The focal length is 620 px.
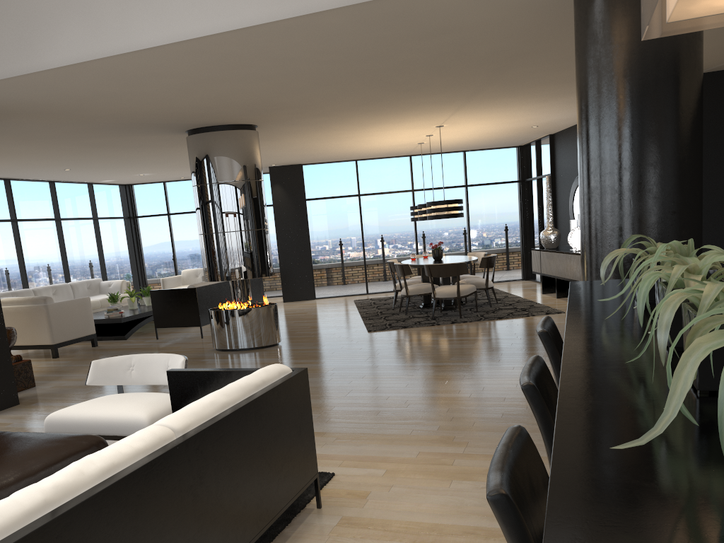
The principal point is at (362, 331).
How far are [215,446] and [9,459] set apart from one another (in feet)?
4.30

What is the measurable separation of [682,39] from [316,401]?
359 cm

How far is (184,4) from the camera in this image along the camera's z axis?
410 cm

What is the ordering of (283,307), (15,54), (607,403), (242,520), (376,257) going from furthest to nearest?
(376,257) → (283,307) → (15,54) → (242,520) → (607,403)

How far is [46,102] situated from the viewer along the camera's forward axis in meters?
5.53

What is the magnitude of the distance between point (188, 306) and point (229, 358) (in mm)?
2041

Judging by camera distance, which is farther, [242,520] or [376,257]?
[376,257]

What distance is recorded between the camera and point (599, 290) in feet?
8.63

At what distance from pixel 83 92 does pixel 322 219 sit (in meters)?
7.61

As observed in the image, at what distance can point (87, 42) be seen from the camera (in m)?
4.39

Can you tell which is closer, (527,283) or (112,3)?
(112,3)

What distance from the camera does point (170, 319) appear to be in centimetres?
925

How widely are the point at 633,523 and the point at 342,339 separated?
7.36 meters

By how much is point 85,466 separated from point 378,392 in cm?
367

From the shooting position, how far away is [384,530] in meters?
2.95

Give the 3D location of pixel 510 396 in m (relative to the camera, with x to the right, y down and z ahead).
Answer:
(1.17, 0.52, 4.90)

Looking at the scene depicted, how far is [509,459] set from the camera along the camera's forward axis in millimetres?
1225

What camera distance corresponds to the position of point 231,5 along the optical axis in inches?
158

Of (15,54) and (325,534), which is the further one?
(15,54)

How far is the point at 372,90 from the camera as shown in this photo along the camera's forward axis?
6233 mm

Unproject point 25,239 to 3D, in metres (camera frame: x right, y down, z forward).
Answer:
(-5.97, -1.63, 11.05)

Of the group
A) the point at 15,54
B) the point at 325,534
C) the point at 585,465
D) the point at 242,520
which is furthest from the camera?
the point at 15,54

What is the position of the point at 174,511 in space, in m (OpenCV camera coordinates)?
(-0.63, 0.60, 2.09)
